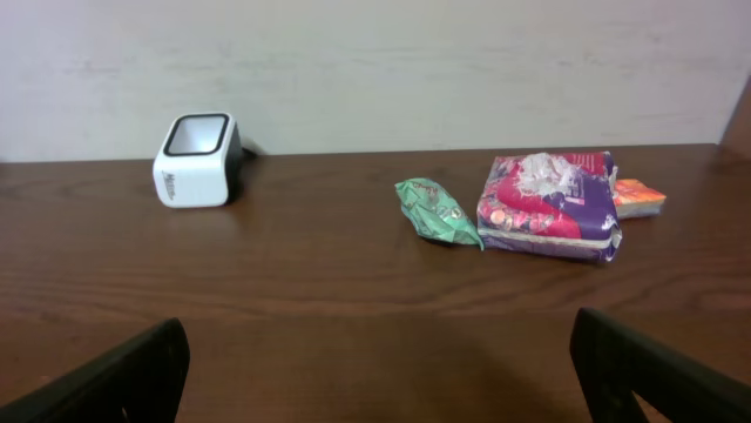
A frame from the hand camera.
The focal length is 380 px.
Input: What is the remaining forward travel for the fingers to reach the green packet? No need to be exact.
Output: The green packet is 29 cm ahead.
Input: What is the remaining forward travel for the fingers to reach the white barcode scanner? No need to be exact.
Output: The white barcode scanner is 36 cm ahead.
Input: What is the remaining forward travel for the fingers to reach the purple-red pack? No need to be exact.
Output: The purple-red pack is 26 cm ahead.
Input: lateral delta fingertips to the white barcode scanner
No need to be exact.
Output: Roughly 21 cm to the left for the white barcode scanner.
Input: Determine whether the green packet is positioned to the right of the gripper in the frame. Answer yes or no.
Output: Yes
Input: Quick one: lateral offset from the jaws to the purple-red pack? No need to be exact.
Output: About 16 cm to the right.
